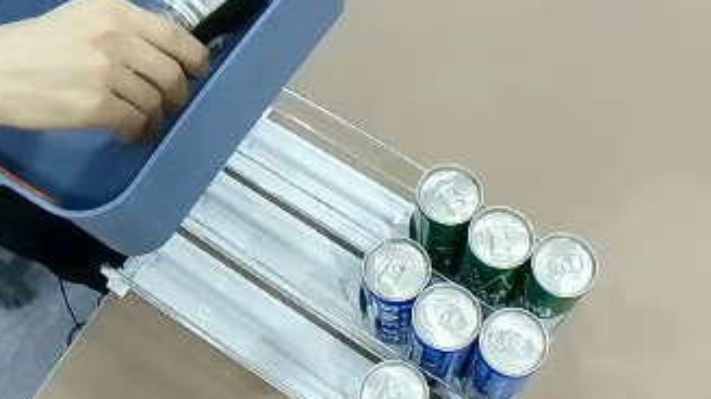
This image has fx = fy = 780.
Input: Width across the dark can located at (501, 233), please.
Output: 4.8 centimeters
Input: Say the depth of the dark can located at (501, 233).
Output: 58.4 centimeters
